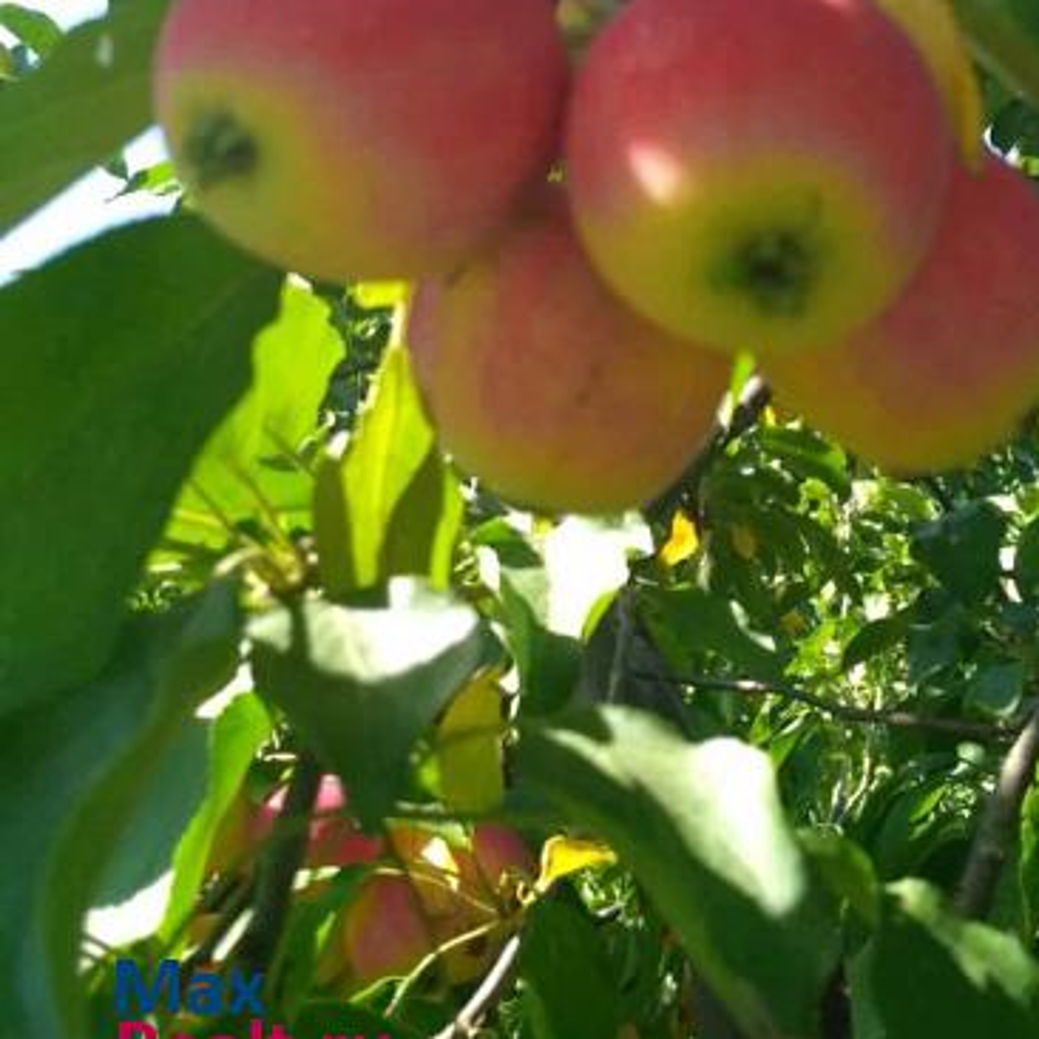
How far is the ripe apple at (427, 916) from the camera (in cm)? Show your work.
Edge pixels: (323, 974), (528, 849)
Physical size: about 4.9 cm
Size in pixels = sqrt((528 - 323)^2 + (974 - 849)^2) = 240 px
Focal length: about 1560 px
Distance = focal length * physical size / size in pixels = 1560 * 4.9 / 240 = 31.9 cm
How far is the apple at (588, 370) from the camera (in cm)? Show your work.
Edge pixels: (422, 283), (642, 508)
Physical size: about 3.3 cm
Size in pixels = sqrt((642 - 422)^2 + (508 - 283)^2) = 315 px
Distance = focal length * physical size / size in pixels = 1560 * 3.3 / 315 = 16.3 cm
